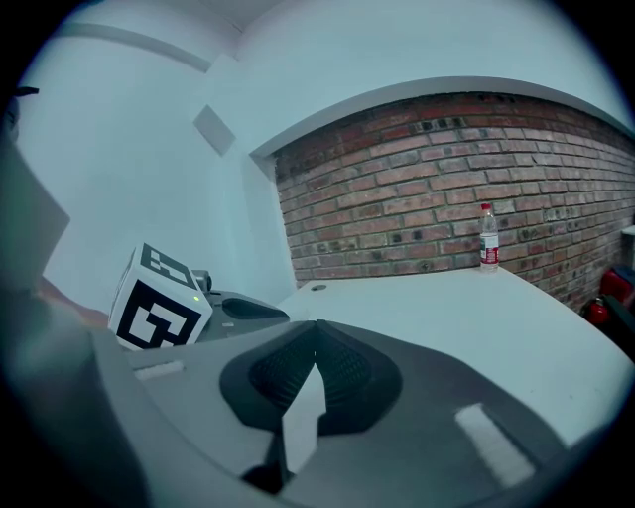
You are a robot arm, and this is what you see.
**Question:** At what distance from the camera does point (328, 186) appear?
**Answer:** 24.6 inches

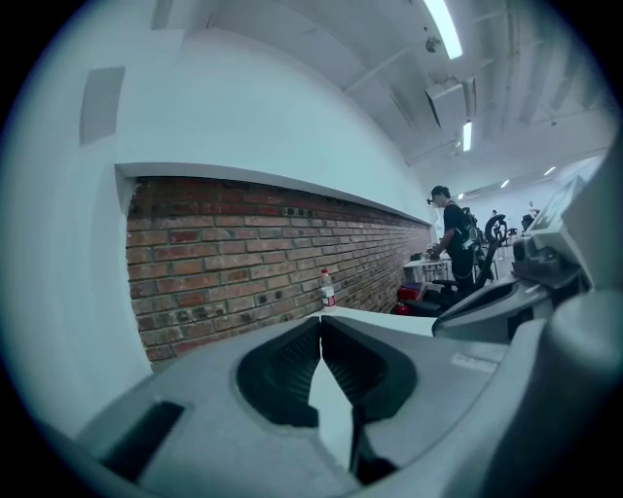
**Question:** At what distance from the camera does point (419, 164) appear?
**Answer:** 116.4 inches

